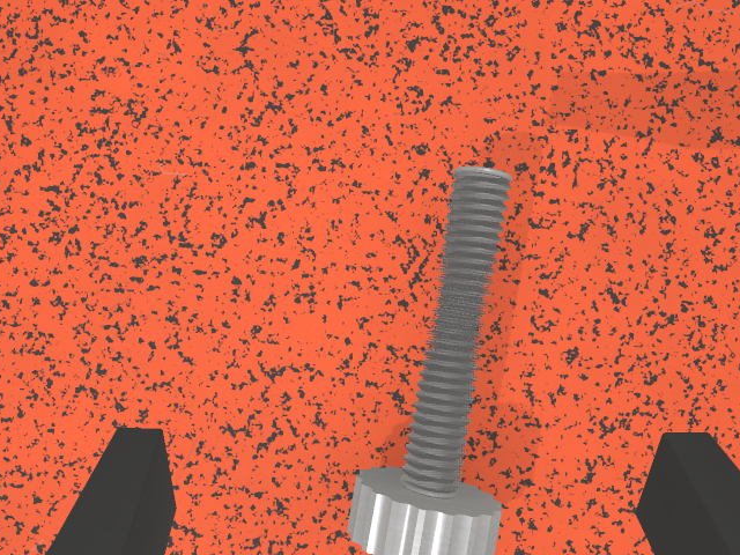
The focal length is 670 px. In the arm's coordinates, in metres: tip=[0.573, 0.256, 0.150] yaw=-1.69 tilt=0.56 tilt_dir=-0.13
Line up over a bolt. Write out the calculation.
Bolt: at (438, 427)
Where the gripper would land: (357, 354)
Error right in the image ≈ 0.025 m
Error up in the image ≈ -0.020 m
Image right, in the arm's axes = (cos(yaw), sin(yaw)) = (cos(-1.69), sin(-1.69)) = (-0.119, -0.993)
Image up, in the arm's axes = (-sin(yaw), cos(yaw)) = (0.993, -0.119)
Move = error right × image right + error up × image up = 0.025 × (-0.119, -0.993) + (-0.020) × (0.993, -0.119) = (-0.023, -0.022) m
Goal = tip + move = (0.573, 0.256) + (-0.023, -0.022) = (0.550, 0.234) m
Length of the move = √((-0.023)² + (-0.022)²) = 0.032 m
Already lined up (within 0.02 m)? 0.032 ≥ 0.02, so no
